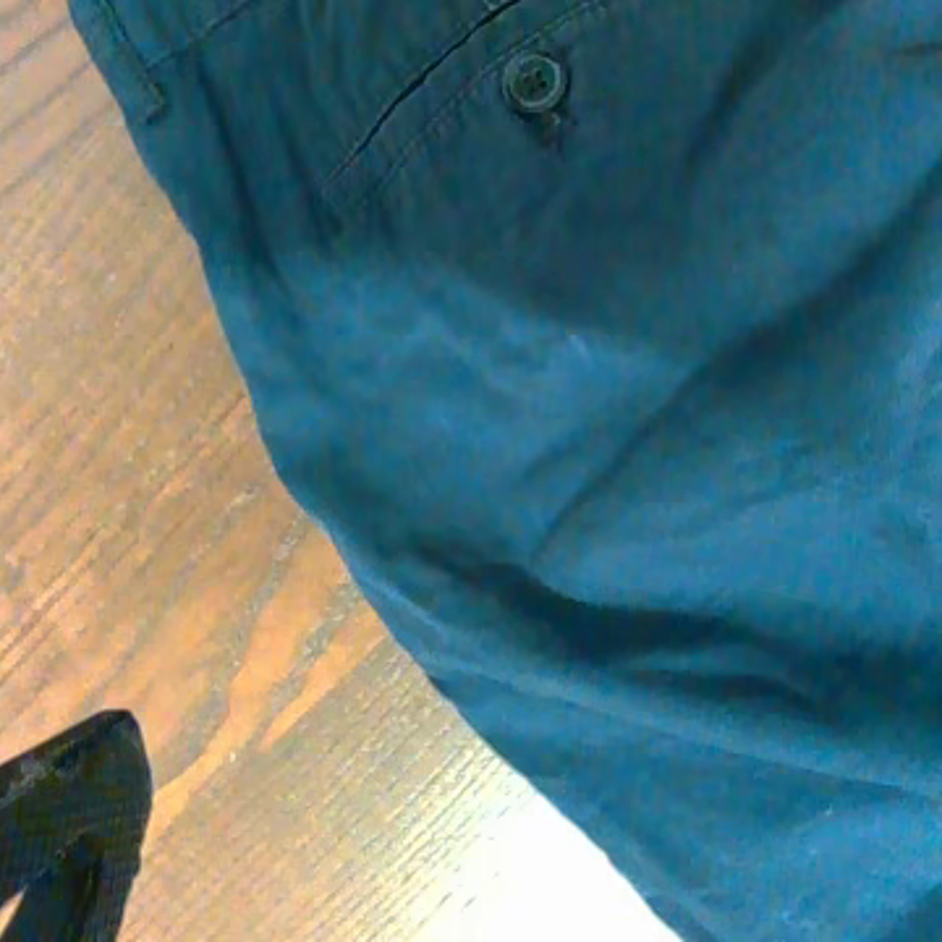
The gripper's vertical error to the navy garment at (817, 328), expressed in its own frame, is 2.3 centimetres up.
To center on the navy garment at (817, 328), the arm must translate right.
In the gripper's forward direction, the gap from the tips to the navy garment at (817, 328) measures 10.6 centimetres.
